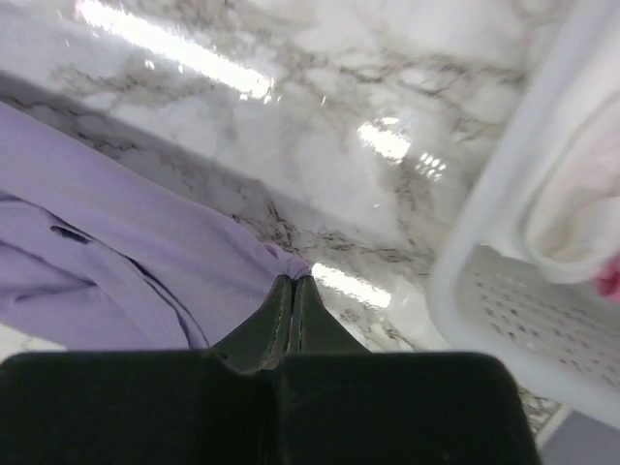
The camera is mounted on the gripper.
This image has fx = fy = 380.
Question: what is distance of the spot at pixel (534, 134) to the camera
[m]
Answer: ~0.171 m

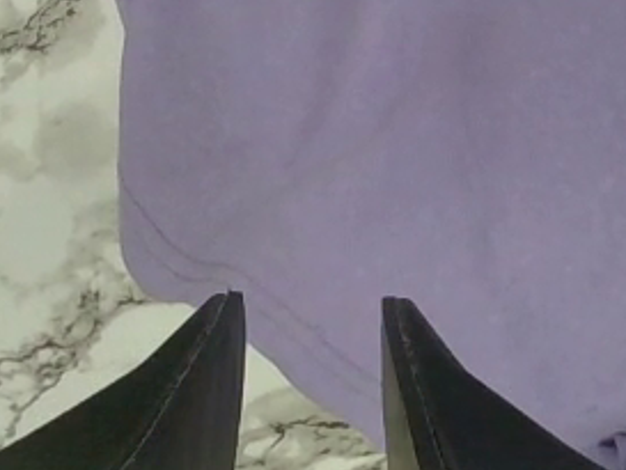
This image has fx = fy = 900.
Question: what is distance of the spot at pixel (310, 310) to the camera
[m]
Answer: ~0.269 m

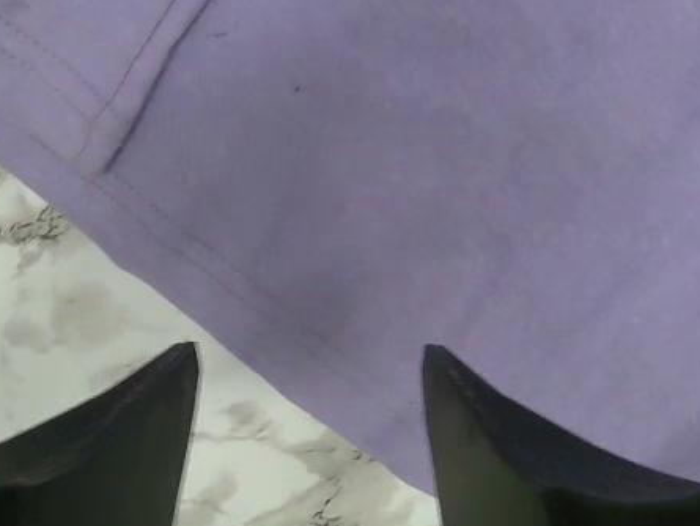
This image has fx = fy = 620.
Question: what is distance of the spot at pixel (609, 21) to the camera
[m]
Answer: ~0.147 m

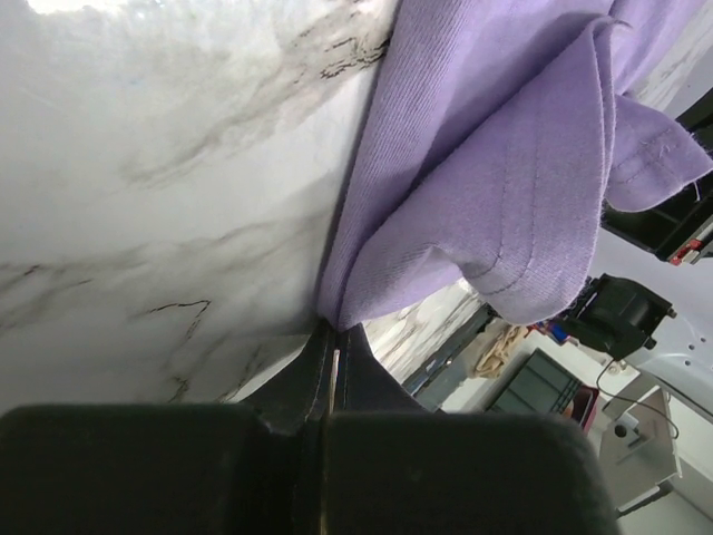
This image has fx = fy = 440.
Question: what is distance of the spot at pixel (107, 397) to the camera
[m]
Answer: ~0.086 m

